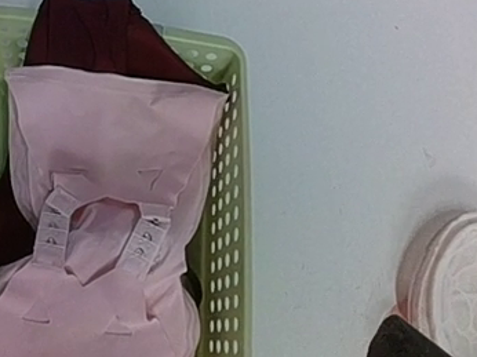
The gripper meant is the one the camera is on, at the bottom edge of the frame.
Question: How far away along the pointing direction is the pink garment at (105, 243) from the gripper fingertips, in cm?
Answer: About 15.0 cm

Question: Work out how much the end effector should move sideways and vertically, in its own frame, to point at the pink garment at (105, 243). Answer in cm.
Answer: 4.0 cm left, 10.0 cm down

